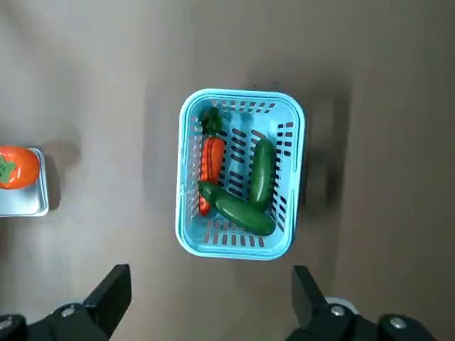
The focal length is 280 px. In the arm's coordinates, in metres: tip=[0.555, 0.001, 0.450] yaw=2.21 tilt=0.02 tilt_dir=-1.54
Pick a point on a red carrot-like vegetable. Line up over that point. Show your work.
Red carrot-like vegetable: at (214, 145)
Where the gripper would land: (229, 175)
Gap right in the picture ~ -0.027 m
Gap up in the picture ~ 0.065 m
Picture right, in the arm's axes = (cos(yaw), sin(yaw)) = (cos(2.21), sin(2.21)) = (-0.597, 0.803)
Picture up, in the arm's axes = (-sin(yaw), cos(yaw)) = (-0.803, -0.597)
Move = gap right * picture right + gap up * picture up = -0.027 * (-0.597, 0.803) + 0.065 * (-0.803, -0.597) = (-0.036, -0.060) m
New position = tip + move = (0.555, 0.001) + (-0.036, -0.060) = (0.519, -0.059) m
Length of the move = sqrt((-0.036)**2 + (-0.060)**2) = 0.070 m
Already lined up (within 0.02 m)? 0.070 >= 0.02, so no
